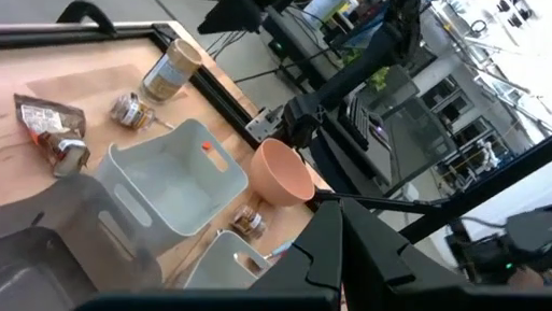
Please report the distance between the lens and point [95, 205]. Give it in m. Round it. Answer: 0.37m
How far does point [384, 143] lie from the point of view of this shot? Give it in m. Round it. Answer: 1.55m
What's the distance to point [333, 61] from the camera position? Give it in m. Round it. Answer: 1.27m
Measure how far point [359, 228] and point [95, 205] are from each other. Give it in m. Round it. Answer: 0.35m
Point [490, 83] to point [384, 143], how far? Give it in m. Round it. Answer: 3.31m
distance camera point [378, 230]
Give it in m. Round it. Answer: 0.08m
